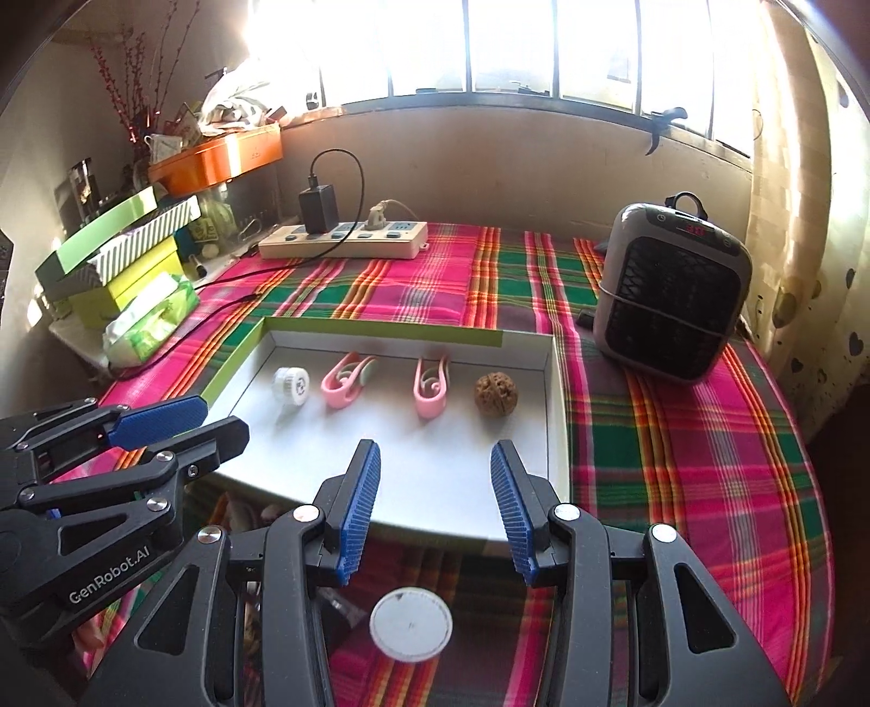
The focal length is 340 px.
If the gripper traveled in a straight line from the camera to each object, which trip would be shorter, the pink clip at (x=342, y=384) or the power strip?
the pink clip
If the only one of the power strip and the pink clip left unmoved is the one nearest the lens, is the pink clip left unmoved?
yes
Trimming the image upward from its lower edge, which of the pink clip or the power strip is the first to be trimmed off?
the pink clip
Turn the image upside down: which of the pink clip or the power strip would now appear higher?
the pink clip
